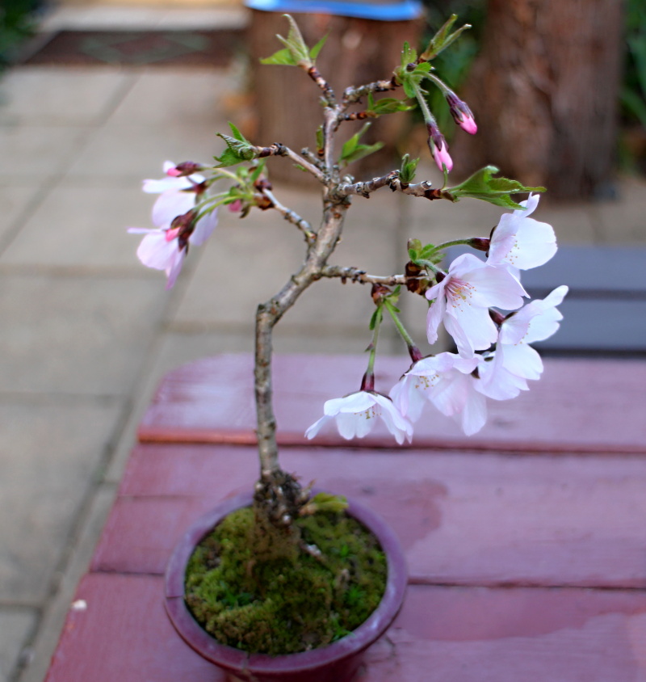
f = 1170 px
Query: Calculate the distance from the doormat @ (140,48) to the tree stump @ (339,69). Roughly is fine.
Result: 4 ft
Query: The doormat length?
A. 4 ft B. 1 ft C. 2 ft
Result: C
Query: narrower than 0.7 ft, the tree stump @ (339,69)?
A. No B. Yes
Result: A
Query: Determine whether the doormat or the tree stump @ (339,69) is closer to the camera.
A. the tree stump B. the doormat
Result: A
